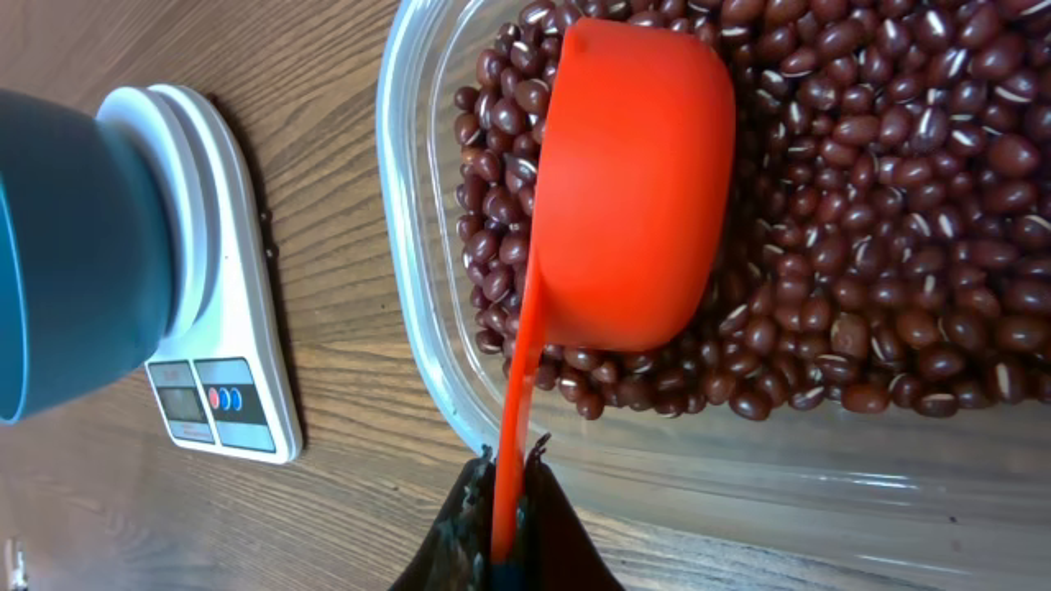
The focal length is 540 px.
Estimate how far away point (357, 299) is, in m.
0.25
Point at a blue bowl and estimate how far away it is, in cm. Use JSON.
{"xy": [86, 243], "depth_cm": 22.9}
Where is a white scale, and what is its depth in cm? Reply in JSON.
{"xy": [217, 375], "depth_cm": 30.2}
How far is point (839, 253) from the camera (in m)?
0.10
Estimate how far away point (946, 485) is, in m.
0.13
